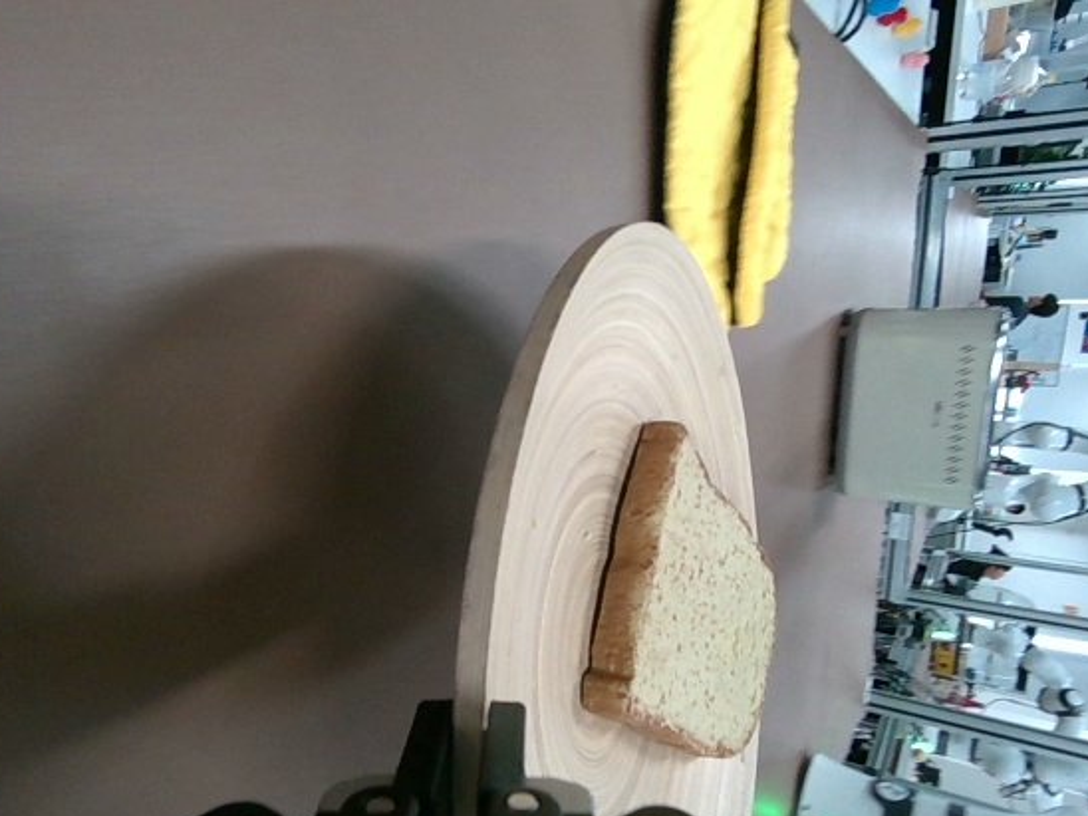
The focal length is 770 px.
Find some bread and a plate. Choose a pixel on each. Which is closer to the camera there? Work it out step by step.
Bread: pixel (689, 618), depth: about 28.6 cm
Plate: pixel (610, 398), depth: about 24.7 cm
Comparison: 24.7 < 28.6
Closer to the camera: plate
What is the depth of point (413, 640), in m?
0.302
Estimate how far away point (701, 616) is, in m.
0.298
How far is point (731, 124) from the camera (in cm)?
49.7
